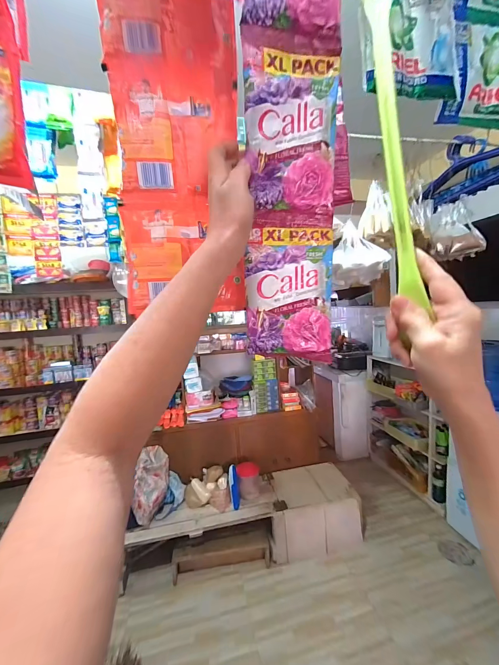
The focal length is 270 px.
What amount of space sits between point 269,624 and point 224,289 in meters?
1.714

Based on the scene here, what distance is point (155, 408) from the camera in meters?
0.242

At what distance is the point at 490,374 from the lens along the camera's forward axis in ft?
5.539

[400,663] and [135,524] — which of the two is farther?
[135,524]

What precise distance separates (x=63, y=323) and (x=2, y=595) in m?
2.110

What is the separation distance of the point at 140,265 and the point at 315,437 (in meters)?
1.966

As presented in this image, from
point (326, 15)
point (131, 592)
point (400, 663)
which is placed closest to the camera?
point (326, 15)

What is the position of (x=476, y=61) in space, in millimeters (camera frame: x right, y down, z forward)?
(311, -371, 376)

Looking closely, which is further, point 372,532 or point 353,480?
point 353,480

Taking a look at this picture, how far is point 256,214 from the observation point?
0.337 metres

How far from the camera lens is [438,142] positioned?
37.40 inches

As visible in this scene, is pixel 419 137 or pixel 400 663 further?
pixel 400 663

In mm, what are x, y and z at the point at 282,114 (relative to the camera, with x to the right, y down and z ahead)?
(38, -252, 317)

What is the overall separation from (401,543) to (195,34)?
2.119m

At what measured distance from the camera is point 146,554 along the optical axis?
1594 mm

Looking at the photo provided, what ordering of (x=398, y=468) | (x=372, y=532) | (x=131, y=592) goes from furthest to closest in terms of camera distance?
(x=398, y=468) → (x=372, y=532) → (x=131, y=592)

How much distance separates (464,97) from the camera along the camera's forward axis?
1.240 feet

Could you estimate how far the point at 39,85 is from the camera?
644 millimetres

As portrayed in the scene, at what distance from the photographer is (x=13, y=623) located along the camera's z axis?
0.136 m

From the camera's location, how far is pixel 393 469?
222.5cm

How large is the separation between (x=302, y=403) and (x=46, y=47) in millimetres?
1934

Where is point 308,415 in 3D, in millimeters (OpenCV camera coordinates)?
(417, 588, 1947)

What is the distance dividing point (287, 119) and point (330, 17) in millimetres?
110
